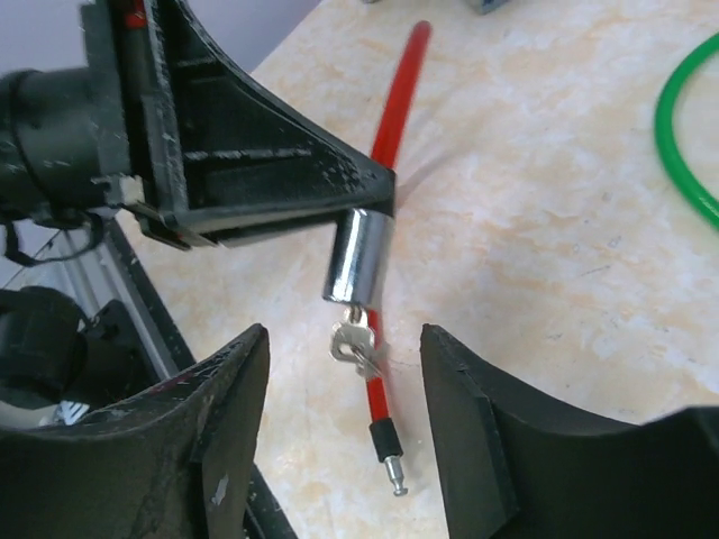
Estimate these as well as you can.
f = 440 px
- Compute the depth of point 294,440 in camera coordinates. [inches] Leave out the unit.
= 13.7
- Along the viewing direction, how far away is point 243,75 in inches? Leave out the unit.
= 6.7
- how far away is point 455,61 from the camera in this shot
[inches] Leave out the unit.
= 17.6
